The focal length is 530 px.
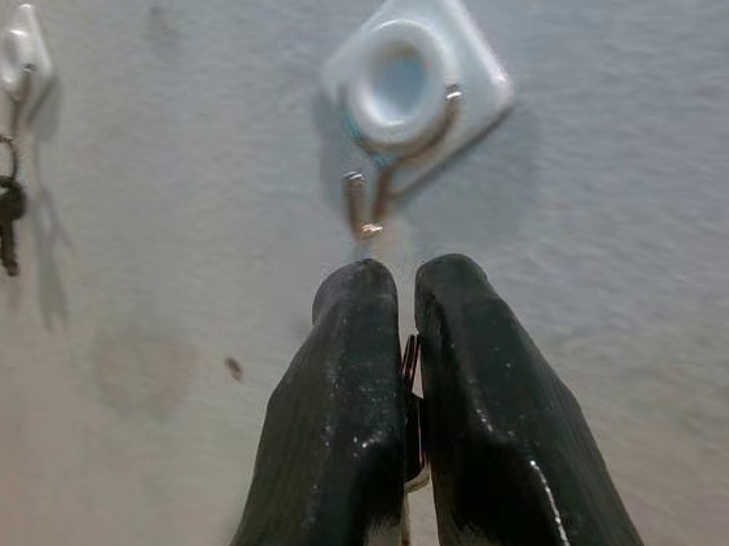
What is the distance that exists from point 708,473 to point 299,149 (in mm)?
124

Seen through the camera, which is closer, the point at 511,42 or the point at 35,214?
the point at 511,42

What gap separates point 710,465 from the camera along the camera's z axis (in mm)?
103

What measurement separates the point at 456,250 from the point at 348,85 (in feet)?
0.173

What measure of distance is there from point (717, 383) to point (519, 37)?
0.079m

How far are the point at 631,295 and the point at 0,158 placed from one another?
32.4 centimetres

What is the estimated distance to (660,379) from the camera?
0.106 meters

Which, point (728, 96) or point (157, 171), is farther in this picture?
point (157, 171)

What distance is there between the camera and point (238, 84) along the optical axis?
0.548 feet

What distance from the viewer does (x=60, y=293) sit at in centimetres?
26.7

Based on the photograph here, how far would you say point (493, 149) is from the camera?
0.387 feet

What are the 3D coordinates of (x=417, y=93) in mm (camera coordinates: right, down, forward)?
(13, -43, 126)

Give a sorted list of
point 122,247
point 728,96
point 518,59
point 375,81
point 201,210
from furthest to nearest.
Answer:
point 122,247 → point 201,210 → point 375,81 → point 518,59 → point 728,96

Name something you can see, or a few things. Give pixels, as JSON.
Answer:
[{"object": "metal key ring", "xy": [410, 365]}]

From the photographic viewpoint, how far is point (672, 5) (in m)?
0.094

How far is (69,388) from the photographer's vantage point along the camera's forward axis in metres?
0.274

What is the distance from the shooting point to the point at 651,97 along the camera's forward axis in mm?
98

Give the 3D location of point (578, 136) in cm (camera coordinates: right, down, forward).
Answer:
(4.4, -2.8, 10.7)
